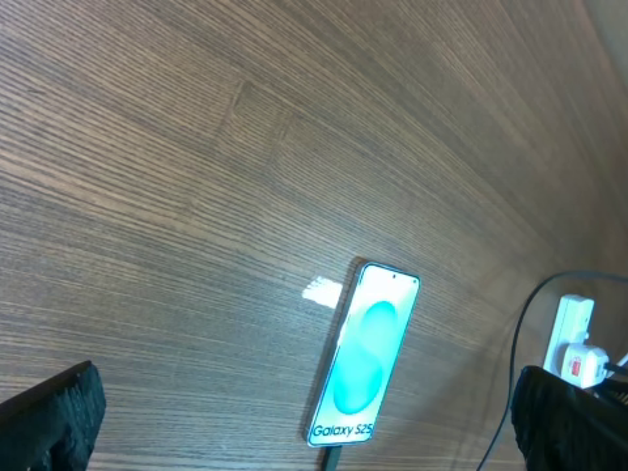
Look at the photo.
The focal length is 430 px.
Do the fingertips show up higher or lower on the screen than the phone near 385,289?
lower
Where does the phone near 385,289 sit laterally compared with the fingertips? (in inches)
right: 2.2
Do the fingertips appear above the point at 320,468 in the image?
yes
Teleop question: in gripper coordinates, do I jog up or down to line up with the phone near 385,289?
down
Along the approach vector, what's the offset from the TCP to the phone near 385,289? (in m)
0.209
